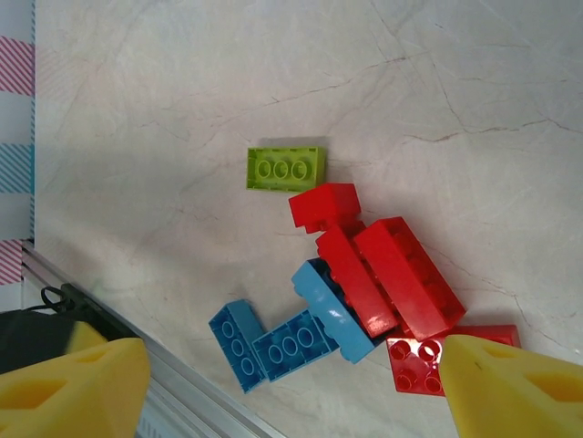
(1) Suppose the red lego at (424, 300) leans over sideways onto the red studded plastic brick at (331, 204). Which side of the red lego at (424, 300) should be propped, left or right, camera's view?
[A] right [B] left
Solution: B
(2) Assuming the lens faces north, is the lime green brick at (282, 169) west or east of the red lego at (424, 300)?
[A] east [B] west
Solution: B
